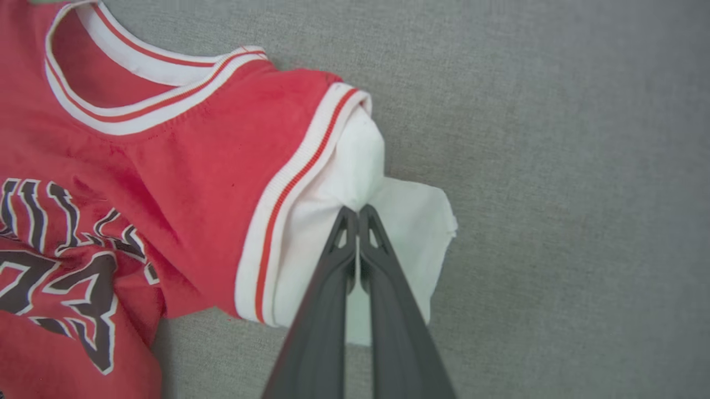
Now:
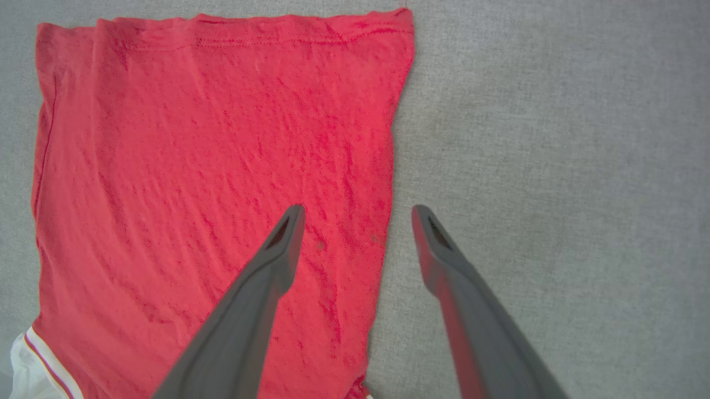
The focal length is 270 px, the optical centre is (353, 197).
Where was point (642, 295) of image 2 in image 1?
[602, 148]
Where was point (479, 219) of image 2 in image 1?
[441, 54]
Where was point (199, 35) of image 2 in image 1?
out of view
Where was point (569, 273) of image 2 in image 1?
[530, 116]
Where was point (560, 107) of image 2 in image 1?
out of view
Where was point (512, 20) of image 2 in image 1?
out of view
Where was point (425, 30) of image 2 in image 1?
out of view
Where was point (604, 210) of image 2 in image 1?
[560, 59]
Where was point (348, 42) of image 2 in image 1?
out of view
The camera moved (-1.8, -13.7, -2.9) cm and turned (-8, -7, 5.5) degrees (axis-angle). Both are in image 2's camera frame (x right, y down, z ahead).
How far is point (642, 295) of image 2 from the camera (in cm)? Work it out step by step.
In image 1: (602, 148)
Lens distortion: too large to triangulate
Depth ~ 17.2 cm
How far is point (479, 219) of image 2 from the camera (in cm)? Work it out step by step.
In image 1: (441, 54)
Lens distortion: small
Corrected for the turn = (441, 54) rotated by (8, 7, -5.5) degrees = (471, -18)
Disparity in y = -18 - 219 = -237 px
Pixels from centre = -18 - 197 = -215 px
Depth = (focal length * move down - pixels from centre * move ahead) / disparity = (270 * (-13.7) - (-215) * (-2.9)) / (-237) = (-3699 - 623.5) / (-237) = -4322.5 / (-237) = 18.2 cm
